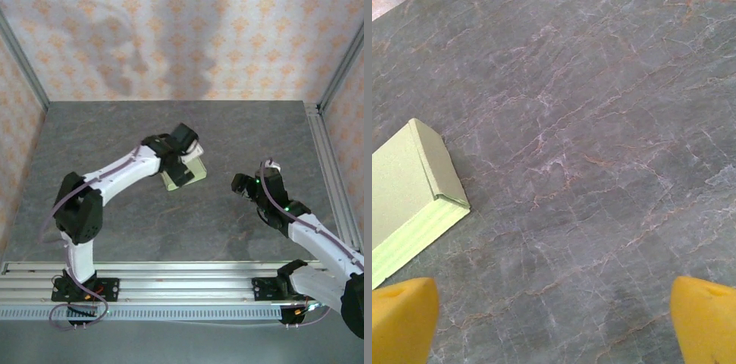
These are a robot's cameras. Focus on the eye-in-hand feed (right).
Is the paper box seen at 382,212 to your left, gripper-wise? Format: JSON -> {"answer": true}
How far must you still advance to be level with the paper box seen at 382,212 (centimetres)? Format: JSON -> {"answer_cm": 14.9}
